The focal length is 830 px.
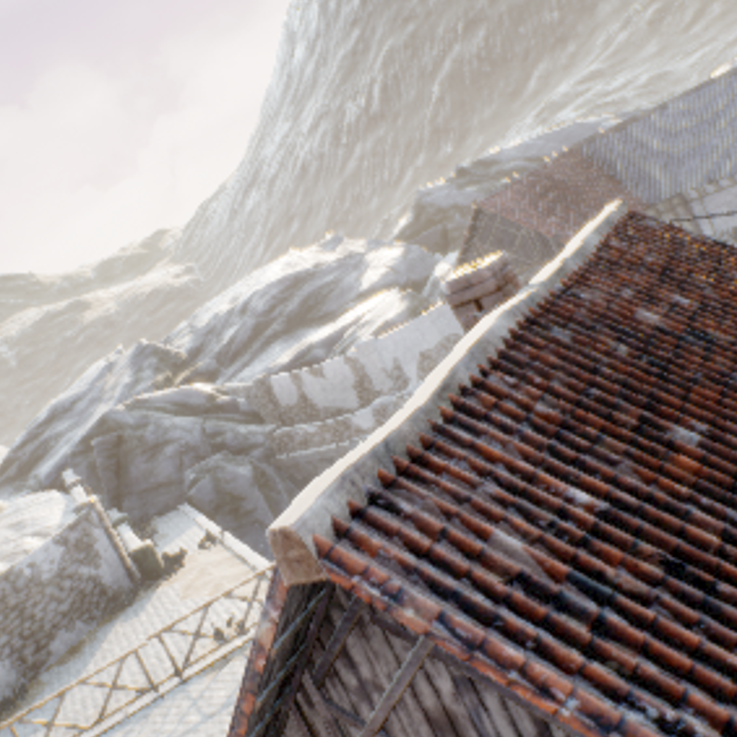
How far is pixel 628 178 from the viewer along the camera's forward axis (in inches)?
1311

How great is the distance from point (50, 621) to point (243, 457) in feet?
41.4

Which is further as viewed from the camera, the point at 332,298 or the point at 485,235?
the point at 332,298

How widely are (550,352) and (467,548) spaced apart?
2.62m

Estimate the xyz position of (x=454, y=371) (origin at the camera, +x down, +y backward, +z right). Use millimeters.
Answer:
(22, -5983, 557)

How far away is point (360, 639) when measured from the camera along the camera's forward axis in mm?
5242

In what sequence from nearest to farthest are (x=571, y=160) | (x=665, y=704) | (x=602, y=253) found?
1. (x=665, y=704)
2. (x=602, y=253)
3. (x=571, y=160)

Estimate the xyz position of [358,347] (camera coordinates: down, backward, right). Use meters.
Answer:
(-0.74, -30.67, -0.58)

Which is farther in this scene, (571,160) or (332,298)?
(332,298)

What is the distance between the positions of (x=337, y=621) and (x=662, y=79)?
270 feet

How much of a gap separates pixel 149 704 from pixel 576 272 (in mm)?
13911

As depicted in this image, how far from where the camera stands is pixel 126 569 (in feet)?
82.9

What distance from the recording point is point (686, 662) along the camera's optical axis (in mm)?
4241

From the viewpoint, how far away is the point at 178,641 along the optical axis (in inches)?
790

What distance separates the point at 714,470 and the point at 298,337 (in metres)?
37.3

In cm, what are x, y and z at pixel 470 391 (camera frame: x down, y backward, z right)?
(17, -592, 66)

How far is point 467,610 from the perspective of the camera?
4171mm

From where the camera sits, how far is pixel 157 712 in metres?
17.0

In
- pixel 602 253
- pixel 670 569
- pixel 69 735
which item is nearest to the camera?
pixel 670 569

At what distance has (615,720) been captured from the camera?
12.6 feet

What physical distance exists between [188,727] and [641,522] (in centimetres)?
1321

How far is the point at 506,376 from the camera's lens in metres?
6.22

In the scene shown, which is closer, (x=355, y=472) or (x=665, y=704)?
(x=665, y=704)
